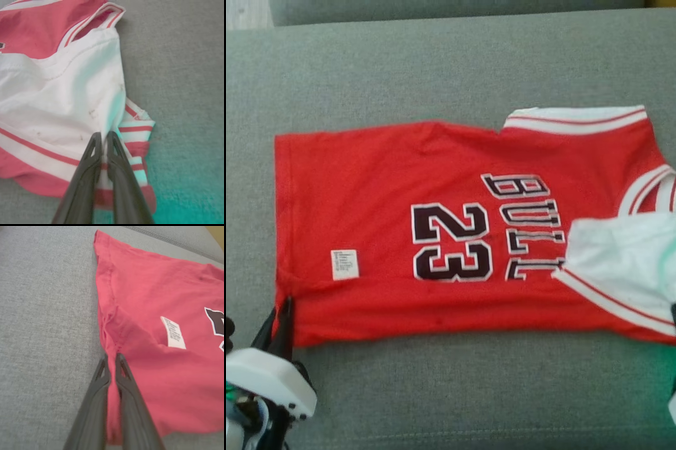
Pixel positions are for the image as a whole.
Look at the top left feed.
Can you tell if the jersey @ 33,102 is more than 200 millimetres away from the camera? No.
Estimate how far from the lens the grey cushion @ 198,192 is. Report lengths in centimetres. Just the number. 8
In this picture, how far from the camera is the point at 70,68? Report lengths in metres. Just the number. 0.12
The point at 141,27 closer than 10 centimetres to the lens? No.
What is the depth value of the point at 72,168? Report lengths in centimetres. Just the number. 9
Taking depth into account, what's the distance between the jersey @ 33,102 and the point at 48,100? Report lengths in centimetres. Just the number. 1
